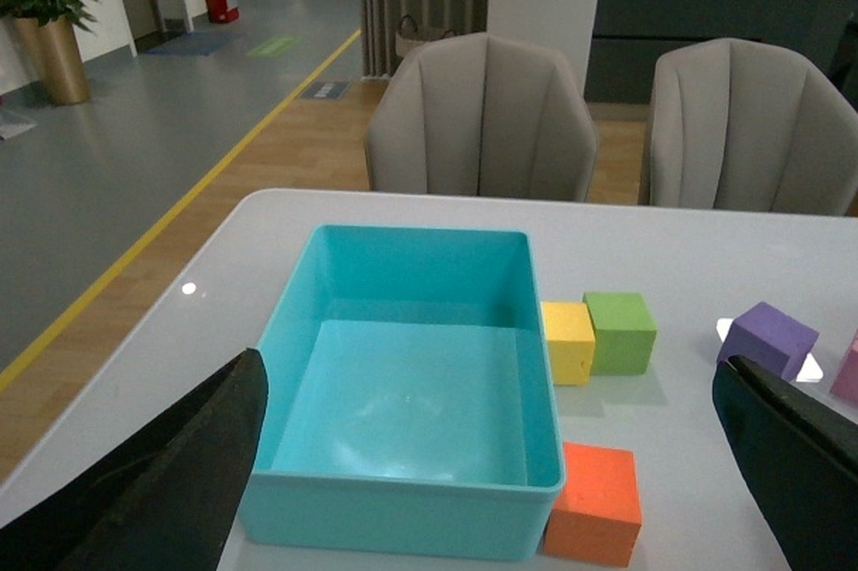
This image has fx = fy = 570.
what's the side-to-side gap from the fingers to the turquoise tray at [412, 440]
(in cm) Answer: left: 2.9
Should you shift left or right to be lined up with the orange block at [597, 515]? Answer: right
Tell me the along-axis distance from the gripper's tips to the turquoise tray. (in cm) Answer: 27.8
Give the vertical distance between the gripper's pointing direction and the turquoise tray in the hand-mounted camera view. (in cm) Answer: down: 32.9
